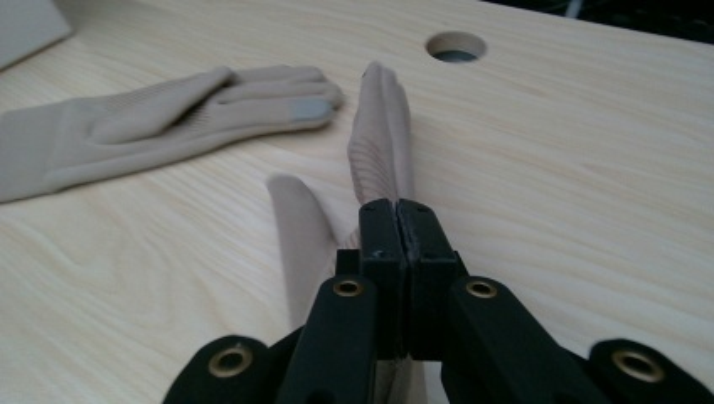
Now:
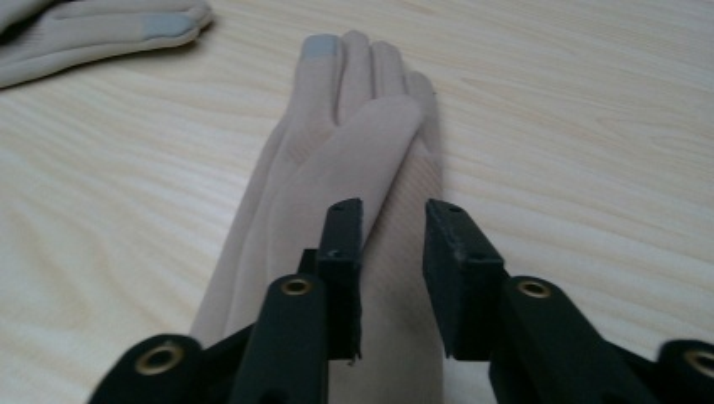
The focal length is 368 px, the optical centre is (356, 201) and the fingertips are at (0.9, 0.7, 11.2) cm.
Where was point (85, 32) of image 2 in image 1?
[243, 115]
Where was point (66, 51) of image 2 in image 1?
[227, 131]
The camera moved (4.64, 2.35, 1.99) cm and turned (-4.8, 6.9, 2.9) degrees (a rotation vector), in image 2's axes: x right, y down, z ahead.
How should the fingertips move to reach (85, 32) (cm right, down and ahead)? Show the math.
Match in image 1: (243, 115)
Lens distortion: small
With the camera's turn undone = (243, 115) rotated by (4.8, -6.9, -2.9) degrees = (184, 84)
Disparity in x = 184 - 85 = 99 px
Pixels from centre = 184 - 356 = -172 px
Depth = (focal length · move right - pixels from centre · move ahead) / disparity = (368 · 4.64 - (-172) · 1.99) / 99 = (1707.52 - (-342.28)) / 99 = 2049.8 / 99 = 20.7 cm
Right of the camera ≈ -15.5 cm
Down from the camera ≈ -9.6 cm
Offset = (right, down, depth) - fingertips = (-15.5, -9.6, 20.7) - (0.9, 0.7, 11.2) = (-16.4, -10.3, 9.5) cm
Would closing now pinch that exact spot? no
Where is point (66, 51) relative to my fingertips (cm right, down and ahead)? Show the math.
Match in image 1: (227, 131)
Lens distortion: small
With the camera's turn undone = (227, 131) rotated by (4.8, -6.9, -2.9) degrees = (167, 102)
Disparity in x = 167 - 66 = 101 px
Pixels from centre = 167 - 356 = -189 px
Depth = (focal length · move right - pixels from centre · move ahead) / disparity = (368 · 4.64 - (-189) · 1.99) / 101 = (1707.52 - (-376.11)) / 101 = 2083.63 / 101 = 20.6 cm
Right of the camera ≈ -16.4 cm
Down from the camera ≈ -8.6 cm
Offset = (right, down, depth) - fingertips = (-16.4, -8.6, 20.6) - (0.9, 0.7, 11.2) = (-17.3, -9.3, 9.4) cm
Would closing now pinch that exact spot? no
